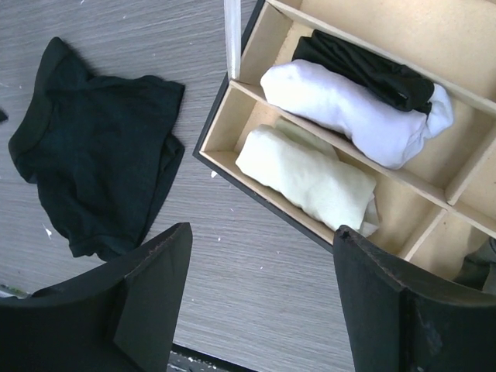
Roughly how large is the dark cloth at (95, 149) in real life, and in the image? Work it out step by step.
Actual size ≈ 18.8 cm
Opposite edges: (62, 234), (123, 79)
Size in pixels = √((123 - 62)² + (234 - 79)²) = 167 px
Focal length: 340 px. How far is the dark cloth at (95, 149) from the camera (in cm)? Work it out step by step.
Depth = focal length · actual size / size in pixels = 340 · 18.8 / 167 = 38.3 cm
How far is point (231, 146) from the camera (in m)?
0.29
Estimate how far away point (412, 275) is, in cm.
8.7
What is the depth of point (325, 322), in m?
0.28
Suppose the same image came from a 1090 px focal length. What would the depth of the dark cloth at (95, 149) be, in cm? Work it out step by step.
Depth = focal length · actual size / size in pixels = 1090 · 18.8 / 167 = 122.7 cm
